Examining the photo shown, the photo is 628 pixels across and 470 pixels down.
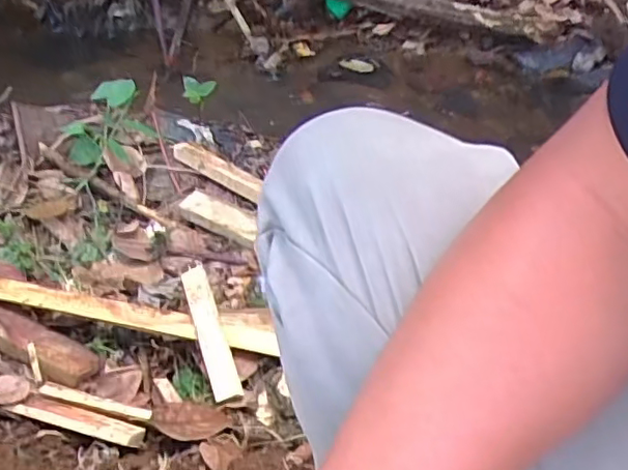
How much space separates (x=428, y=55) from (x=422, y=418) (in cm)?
201.7

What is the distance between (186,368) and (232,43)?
4.924 feet

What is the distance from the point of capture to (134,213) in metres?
1.25

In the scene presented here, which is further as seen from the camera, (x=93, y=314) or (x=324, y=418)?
(x=93, y=314)

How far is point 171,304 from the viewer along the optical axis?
104.8 centimetres

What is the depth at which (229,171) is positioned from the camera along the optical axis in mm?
1310

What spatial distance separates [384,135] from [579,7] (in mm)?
1974

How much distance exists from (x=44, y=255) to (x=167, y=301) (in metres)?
0.25

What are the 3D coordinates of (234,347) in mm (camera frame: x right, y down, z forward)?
(-121, 171, 951)

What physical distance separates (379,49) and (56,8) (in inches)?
45.52

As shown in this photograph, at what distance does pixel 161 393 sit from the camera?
0.91 m

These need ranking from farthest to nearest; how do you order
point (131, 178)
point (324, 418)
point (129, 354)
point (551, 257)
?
1. point (131, 178)
2. point (129, 354)
3. point (324, 418)
4. point (551, 257)

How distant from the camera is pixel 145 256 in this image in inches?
45.04

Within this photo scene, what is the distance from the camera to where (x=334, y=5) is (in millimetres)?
2178

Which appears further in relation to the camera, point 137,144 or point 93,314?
point 137,144

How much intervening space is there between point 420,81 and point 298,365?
184.6 cm

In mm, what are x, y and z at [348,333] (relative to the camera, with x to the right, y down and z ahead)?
(18, 52, 329)

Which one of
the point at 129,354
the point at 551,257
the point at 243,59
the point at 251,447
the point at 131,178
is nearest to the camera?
the point at 551,257

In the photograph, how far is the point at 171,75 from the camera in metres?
2.08

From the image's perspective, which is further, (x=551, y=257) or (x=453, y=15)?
(x=453, y=15)

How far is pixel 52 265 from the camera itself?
1.10m

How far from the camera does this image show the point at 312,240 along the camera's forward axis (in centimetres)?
33.9

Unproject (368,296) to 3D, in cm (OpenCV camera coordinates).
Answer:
(2.8, 3.2, 32.4)
